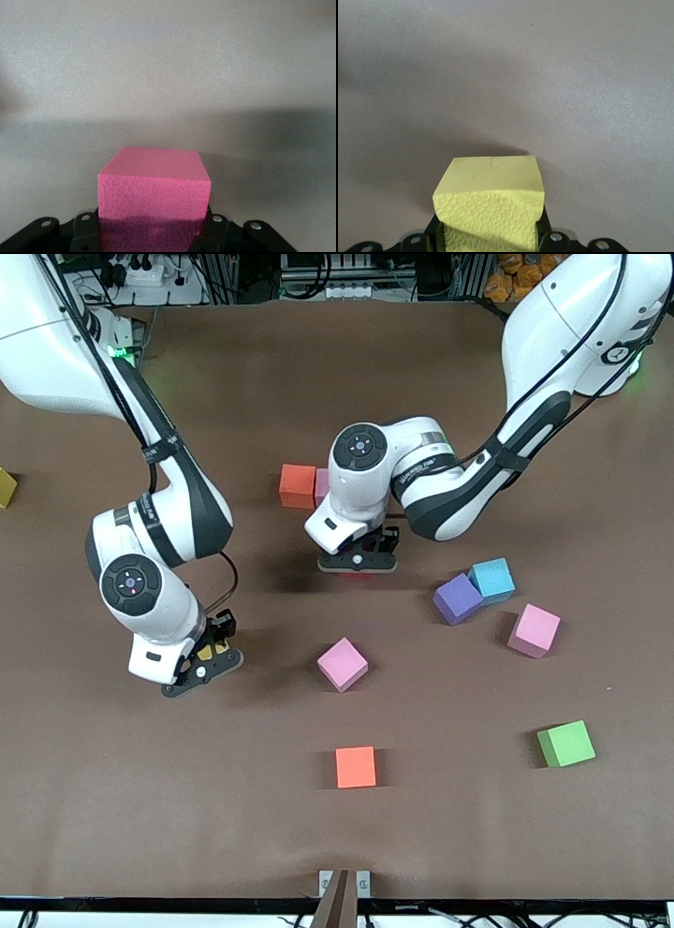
depth of point (671, 54): 18 centimeters.
how much farther point (427, 55) is than the pale yellow cube located at (490, 211): 6 centimeters.
point-to-point distance the pale yellow cube located at (490, 211)–point (427, 55): 12 centimeters.
camera depth of point (445, 158): 20 centimeters.
camera depth of point (443, 99): 19 centimeters.
Euclidean point (443, 99)–point (402, 57): 4 centimeters.
depth at point (462, 141): 20 centimeters.
